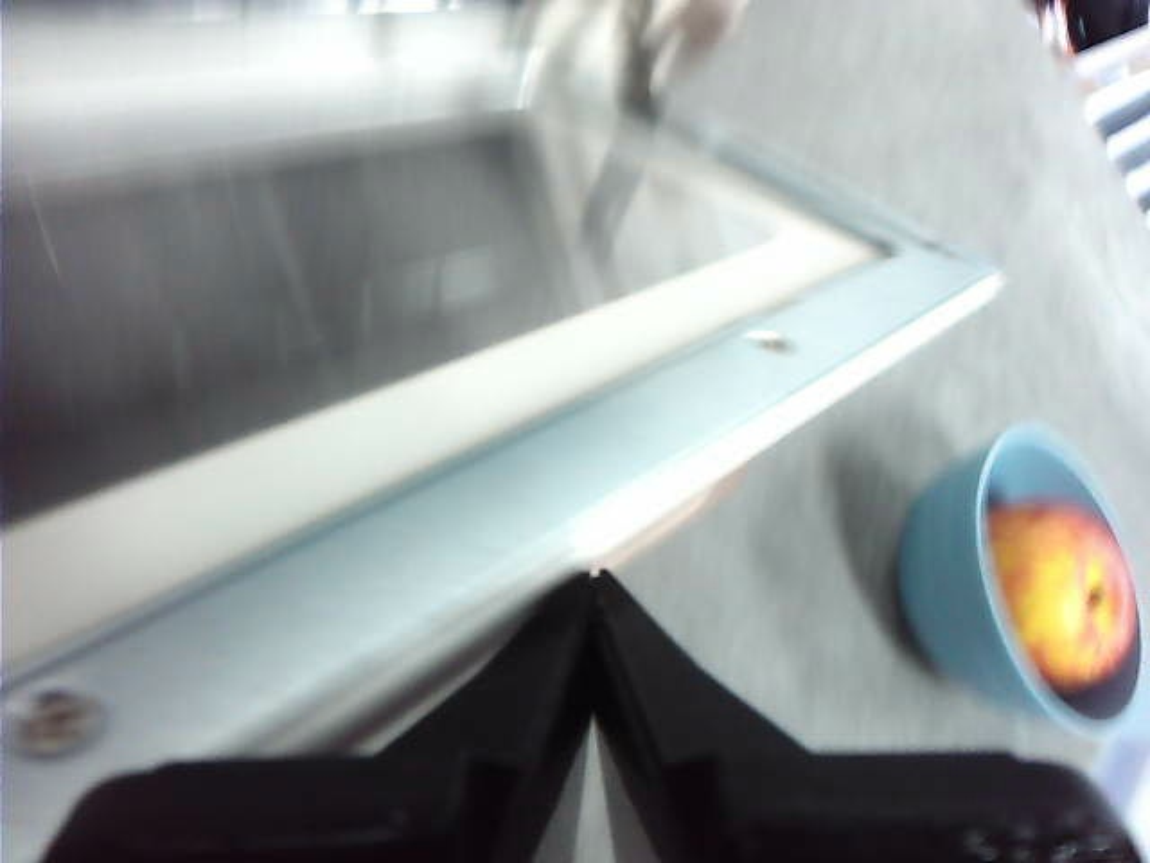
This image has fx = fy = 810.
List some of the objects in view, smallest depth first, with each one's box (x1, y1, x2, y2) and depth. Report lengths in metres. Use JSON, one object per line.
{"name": "blue cup", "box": [898, 424, 1146, 735], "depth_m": 0.310}
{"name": "red yellow apple", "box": [988, 502, 1137, 694], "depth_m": 0.322}

